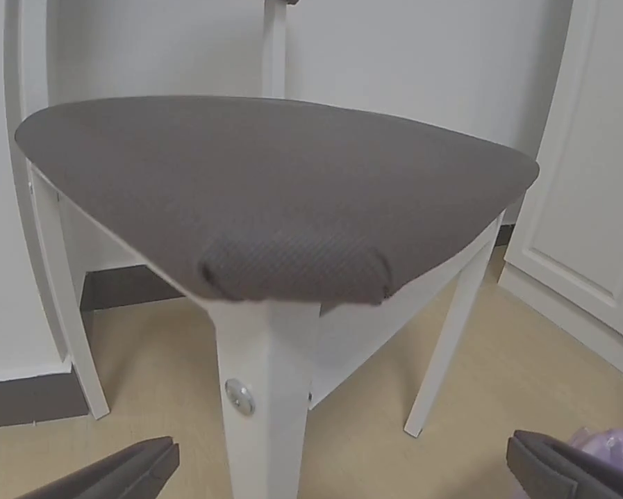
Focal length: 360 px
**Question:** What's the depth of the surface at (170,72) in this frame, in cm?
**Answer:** 58.5 centimeters

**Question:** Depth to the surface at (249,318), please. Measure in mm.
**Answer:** 99 millimeters

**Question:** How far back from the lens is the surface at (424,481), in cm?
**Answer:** 43.3 centimeters

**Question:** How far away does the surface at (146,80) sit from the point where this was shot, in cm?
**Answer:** 57.3 centimeters

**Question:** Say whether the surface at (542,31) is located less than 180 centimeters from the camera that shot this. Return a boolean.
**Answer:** True

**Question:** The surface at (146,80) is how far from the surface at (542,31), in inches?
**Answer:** 44.7 inches

